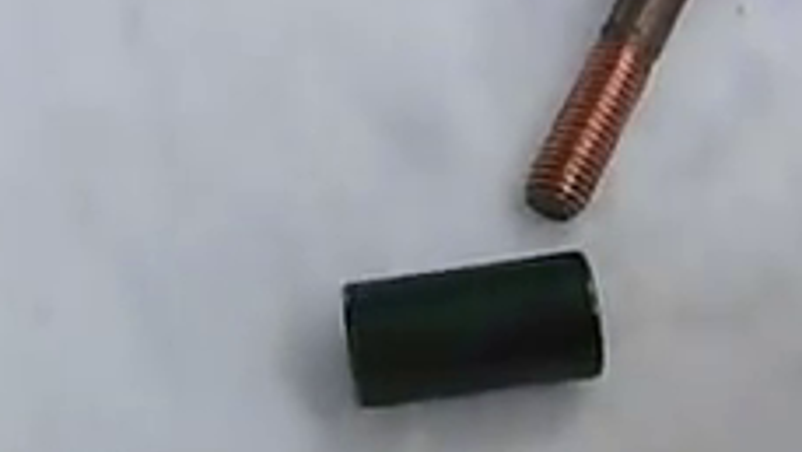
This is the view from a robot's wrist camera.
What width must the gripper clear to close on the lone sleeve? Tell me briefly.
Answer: Around 1.7 centimeters across.
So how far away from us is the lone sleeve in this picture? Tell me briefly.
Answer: About 21.0 centimeters.
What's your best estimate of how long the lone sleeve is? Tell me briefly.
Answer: 3.4 centimeters end to end.
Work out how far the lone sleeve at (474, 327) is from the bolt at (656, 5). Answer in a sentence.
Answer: I'd say 5.9 centimeters.
